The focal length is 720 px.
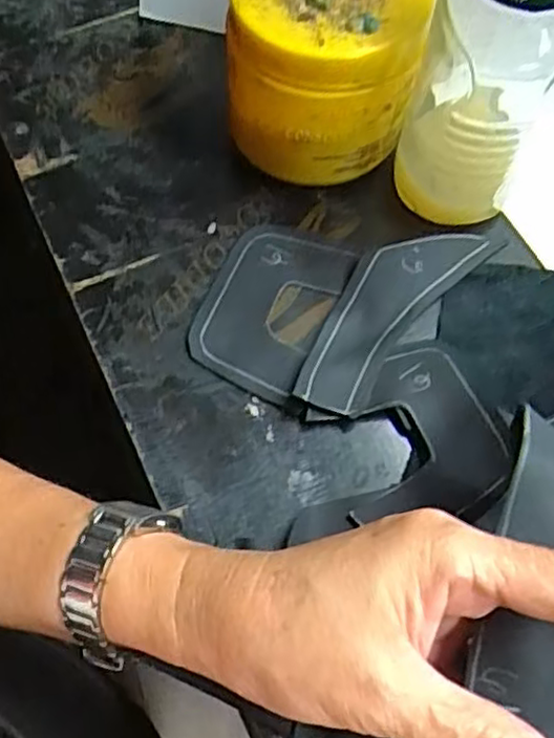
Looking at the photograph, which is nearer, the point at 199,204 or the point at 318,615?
the point at 318,615

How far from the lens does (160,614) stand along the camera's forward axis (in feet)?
0.737

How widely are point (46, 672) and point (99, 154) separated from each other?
11.17 inches

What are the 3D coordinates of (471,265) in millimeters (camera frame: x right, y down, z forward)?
(97, -51, 375)

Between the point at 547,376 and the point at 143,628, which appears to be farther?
the point at 547,376

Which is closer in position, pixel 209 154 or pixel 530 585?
pixel 530 585

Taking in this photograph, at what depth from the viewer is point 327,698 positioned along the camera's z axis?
0.200 m

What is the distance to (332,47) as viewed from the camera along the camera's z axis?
1.037 ft

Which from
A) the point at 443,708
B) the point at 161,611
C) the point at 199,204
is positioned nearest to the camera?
the point at 443,708

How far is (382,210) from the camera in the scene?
0.390m

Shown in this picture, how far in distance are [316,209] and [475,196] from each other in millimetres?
82

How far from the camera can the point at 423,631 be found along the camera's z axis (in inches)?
8.21

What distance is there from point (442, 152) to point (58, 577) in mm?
244

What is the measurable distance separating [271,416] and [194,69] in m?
0.222

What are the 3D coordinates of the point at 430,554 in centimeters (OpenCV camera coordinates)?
(4.4, 5.4, 20.9)

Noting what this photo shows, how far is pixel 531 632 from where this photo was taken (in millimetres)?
219

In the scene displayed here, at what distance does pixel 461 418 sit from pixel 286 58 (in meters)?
0.175

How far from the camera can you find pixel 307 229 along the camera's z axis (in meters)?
0.386

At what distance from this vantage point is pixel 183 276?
37.3 centimetres

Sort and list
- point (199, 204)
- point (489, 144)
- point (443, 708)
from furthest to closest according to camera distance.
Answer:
point (199, 204), point (489, 144), point (443, 708)

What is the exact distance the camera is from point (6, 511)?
0.259 meters

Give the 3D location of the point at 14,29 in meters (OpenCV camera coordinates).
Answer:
(-0.166, -0.213, 0.451)

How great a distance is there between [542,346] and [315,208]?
5.28 inches
